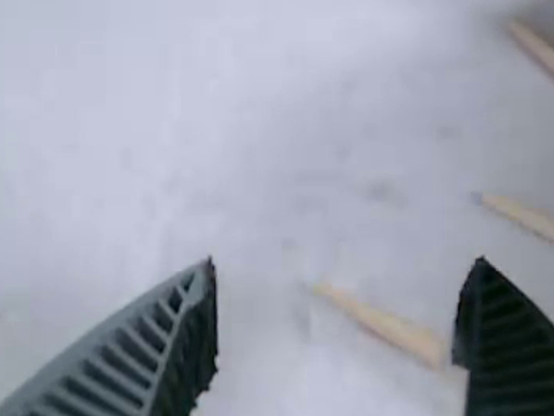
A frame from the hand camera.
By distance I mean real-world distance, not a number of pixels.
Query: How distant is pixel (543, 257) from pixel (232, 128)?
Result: I get 108 mm.
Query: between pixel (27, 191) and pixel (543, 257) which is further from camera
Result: The farther one is pixel (27, 191).
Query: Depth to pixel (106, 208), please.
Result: I'd say 236 mm.
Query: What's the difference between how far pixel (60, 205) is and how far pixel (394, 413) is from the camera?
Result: Roughly 49 mm farther from the camera.
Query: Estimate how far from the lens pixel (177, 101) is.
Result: 256 mm from the camera.
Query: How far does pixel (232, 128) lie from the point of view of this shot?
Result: Maybe 246 mm.
